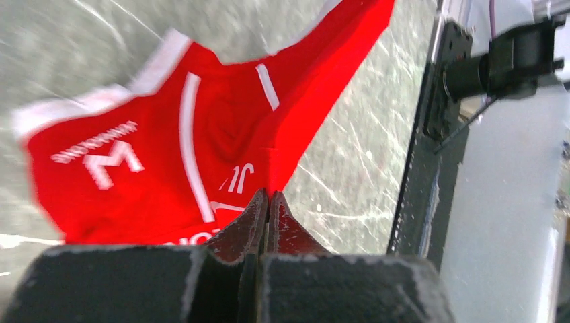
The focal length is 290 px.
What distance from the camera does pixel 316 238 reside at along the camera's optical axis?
363mm

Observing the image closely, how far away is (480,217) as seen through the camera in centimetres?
52.6

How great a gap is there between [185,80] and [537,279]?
0.815 metres

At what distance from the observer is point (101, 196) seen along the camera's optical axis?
0.789 ft

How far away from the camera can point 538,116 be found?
0.628m

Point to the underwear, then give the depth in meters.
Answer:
(168,155), 0.269 meters

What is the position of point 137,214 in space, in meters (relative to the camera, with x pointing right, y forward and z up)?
(-0.131, 0.257, -0.046)

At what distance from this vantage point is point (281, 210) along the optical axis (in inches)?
4.36

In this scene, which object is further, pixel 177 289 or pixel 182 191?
pixel 182 191

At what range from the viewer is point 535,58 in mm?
341

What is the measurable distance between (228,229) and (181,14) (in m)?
0.269

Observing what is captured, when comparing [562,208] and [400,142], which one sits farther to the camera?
[562,208]

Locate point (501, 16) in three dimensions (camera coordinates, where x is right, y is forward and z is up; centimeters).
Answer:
(41.5, 54.9, 28.1)

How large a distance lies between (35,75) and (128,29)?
8.4cm

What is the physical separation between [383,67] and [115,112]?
0.344 meters

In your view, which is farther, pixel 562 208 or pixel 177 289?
pixel 562 208

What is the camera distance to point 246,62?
1.038 ft

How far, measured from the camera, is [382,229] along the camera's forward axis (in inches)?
16.36
